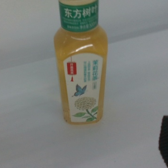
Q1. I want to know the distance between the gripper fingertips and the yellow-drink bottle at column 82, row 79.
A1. 136 millimetres

